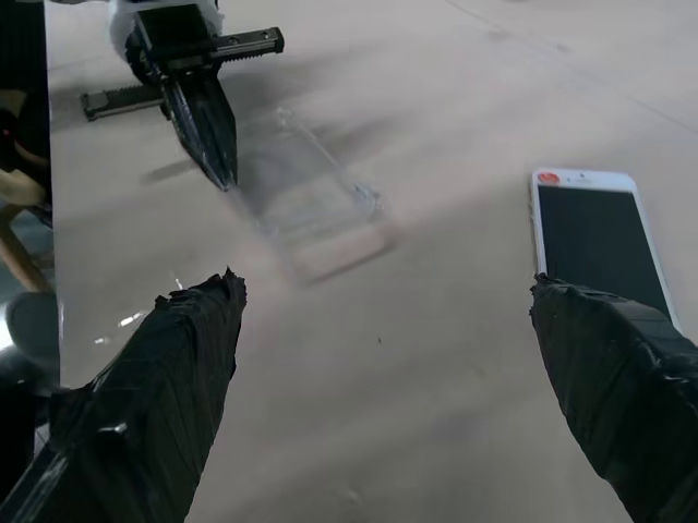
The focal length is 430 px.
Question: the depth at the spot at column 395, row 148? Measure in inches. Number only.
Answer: 10.9

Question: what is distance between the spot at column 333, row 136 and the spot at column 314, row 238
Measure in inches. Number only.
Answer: 3.6

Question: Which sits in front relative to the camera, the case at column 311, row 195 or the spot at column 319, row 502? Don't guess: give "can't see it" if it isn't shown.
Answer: spot at column 319, row 502

